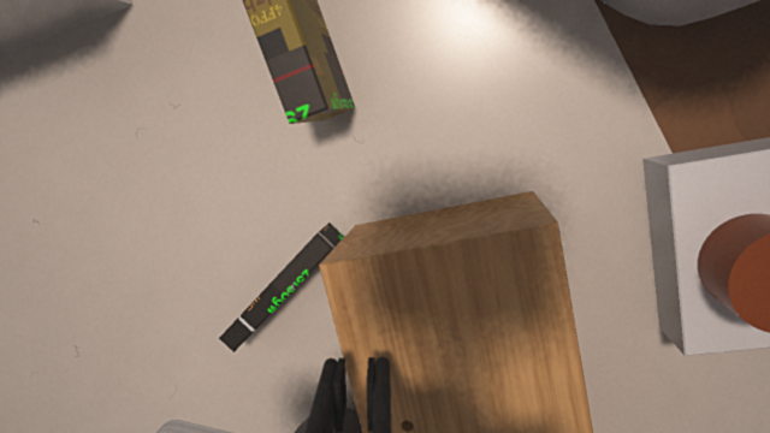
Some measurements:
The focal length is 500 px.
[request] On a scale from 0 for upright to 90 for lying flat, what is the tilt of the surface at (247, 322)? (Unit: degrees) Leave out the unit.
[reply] 90
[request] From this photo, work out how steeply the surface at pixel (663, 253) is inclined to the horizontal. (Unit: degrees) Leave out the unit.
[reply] 90
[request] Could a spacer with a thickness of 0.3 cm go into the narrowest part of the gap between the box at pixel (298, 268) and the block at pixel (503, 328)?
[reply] yes
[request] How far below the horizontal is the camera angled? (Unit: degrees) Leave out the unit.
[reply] 75
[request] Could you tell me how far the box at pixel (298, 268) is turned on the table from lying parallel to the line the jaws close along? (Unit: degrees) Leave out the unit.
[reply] 45
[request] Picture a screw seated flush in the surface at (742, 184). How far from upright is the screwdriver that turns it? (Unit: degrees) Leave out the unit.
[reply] 0
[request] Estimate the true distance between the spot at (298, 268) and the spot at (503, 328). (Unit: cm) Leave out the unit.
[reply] 8.2
